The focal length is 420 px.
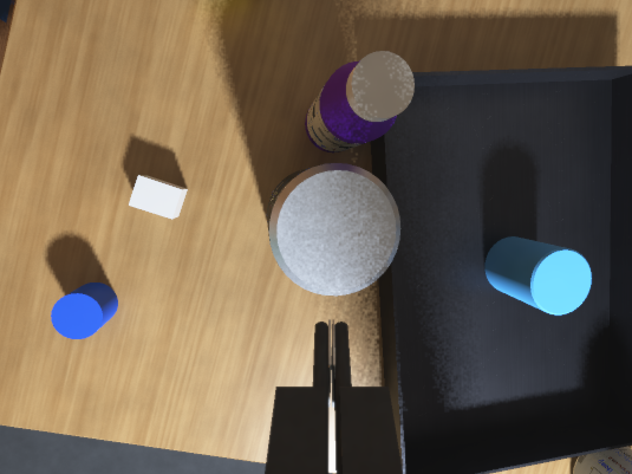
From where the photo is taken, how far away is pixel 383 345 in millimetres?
356

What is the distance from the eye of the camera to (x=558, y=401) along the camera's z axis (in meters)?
0.386

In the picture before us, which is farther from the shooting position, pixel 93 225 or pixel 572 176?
pixel 572 176

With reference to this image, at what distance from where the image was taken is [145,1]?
30.2 centimetres

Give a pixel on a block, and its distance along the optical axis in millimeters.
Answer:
[157, 196], 298 millimeters

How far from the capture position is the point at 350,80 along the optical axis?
0.193 metres

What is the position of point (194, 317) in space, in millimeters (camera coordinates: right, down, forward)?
(-95, 63, 336)

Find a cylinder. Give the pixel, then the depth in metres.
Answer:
[84,310], 0.294 metres

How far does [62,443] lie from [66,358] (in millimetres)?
1074

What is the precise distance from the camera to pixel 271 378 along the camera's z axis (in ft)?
1.150

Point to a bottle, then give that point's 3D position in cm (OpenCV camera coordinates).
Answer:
[363,97], at (2.2, -6.4, 19.1)

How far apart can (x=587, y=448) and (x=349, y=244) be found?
307 millimetres

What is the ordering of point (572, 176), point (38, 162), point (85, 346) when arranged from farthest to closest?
point (572, 176) → point (85, 346) → point (38, 162)

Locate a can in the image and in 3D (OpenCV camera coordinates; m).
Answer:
(333, 228), at (0.010, -0.004, 0.228)

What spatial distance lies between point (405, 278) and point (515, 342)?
4.78 inches

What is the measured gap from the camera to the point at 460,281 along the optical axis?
1.172ft

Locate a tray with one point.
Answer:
[487, 342]

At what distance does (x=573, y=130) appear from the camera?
0.353 metres

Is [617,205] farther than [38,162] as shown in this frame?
Yes

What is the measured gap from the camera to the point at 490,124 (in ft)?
1.124

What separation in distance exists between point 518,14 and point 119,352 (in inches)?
16.43

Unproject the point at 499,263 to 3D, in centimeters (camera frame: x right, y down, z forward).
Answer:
(14.9, 2.1, 33.6)
